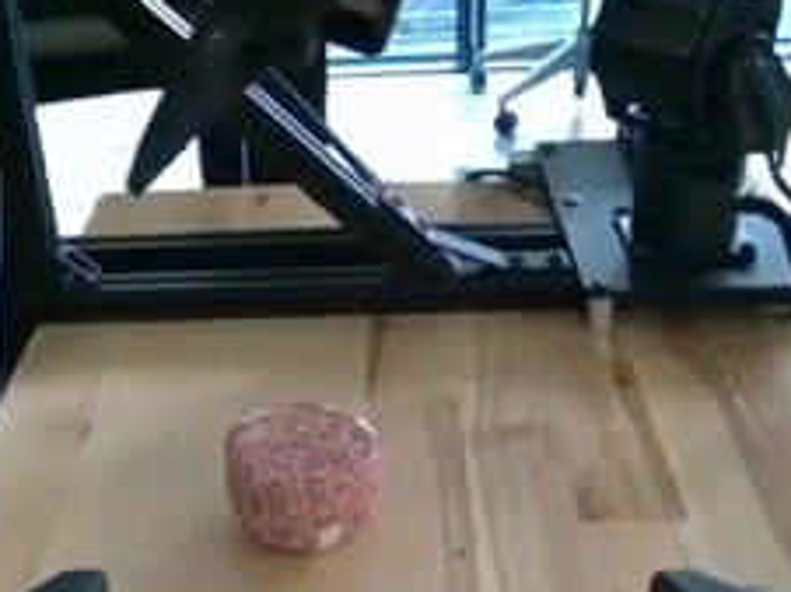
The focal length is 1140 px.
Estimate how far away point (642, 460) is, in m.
0.500
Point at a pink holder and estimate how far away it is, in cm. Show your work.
Location: (302, 474)
Edges: (225, 479), (376, 479)
Apparent span = 376 - 225 = 151 px
Actual span ≈ 6.0 cm
Depth = focal length · actual span / apparent span = 1140 · 6.0 / 151 = 45.3 cm
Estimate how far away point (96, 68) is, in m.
0.958
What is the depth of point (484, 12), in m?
3.379
